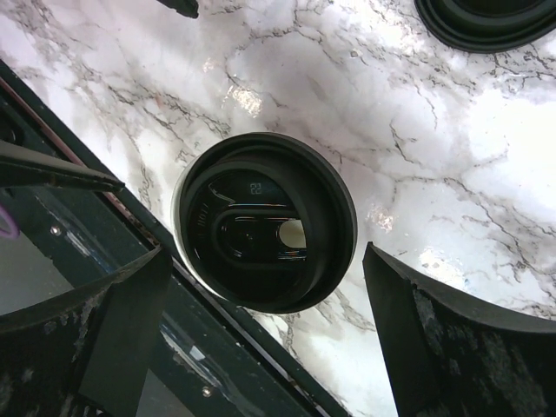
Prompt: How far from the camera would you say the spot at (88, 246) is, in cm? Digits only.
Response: 36.4

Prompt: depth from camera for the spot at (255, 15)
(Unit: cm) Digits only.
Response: 23.4

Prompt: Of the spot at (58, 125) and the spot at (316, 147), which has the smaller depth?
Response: spot at (316, 147)

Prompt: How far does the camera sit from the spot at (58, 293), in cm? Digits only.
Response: 40.8

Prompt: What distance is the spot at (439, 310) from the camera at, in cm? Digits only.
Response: 8.1

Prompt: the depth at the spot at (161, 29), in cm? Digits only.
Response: 26.4

